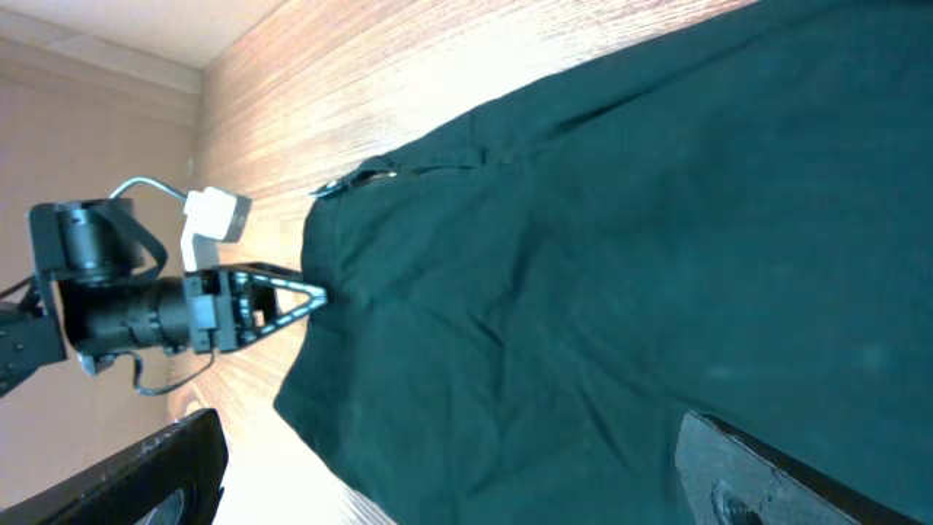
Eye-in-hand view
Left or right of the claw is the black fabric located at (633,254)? right
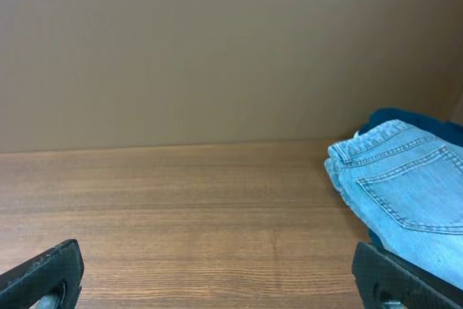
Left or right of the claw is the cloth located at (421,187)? right
